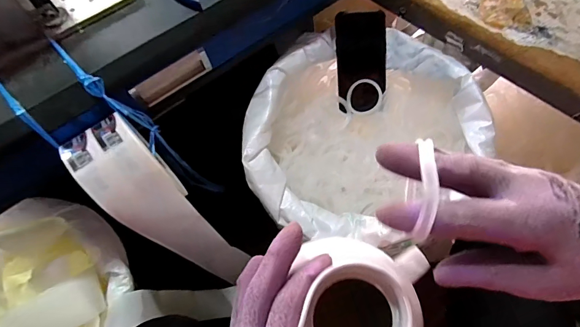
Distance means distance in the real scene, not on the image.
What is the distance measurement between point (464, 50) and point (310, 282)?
469 millimetres

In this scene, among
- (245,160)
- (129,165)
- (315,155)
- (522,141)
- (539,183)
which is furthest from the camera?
(522,141)

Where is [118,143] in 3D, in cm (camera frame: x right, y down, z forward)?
(-18.1, -2.0, 42.2)

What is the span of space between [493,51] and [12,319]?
2.636ft

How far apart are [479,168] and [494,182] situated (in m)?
0.012

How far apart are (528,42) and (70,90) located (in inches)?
23.07

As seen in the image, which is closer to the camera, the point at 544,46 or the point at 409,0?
the point at 544,46

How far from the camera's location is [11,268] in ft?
2.246

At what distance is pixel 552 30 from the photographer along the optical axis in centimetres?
48.6

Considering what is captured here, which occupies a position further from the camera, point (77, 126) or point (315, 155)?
point (315, 155)

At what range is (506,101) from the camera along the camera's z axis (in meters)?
0.800

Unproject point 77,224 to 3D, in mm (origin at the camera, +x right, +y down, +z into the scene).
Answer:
(-354, 107, 666)

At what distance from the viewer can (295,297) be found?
229 mm

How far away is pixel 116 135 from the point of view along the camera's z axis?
424 millimetres

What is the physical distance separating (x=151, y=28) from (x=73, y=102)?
12.5 centimetres

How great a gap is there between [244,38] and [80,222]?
42.4 centimetres

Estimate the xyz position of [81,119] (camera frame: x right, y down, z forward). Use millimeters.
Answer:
(-240, -49, 467)

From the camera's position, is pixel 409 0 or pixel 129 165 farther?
pixel 409 0

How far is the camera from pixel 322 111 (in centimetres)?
64.3

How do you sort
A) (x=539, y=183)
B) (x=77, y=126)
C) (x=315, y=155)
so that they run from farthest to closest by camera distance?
(x=315, y=155) → (x=77, y=126) → (x=539, y=183)

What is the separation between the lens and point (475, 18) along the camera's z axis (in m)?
0.508

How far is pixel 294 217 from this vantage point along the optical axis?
0.529 metres

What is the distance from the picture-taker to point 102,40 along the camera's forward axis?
1.553 ft
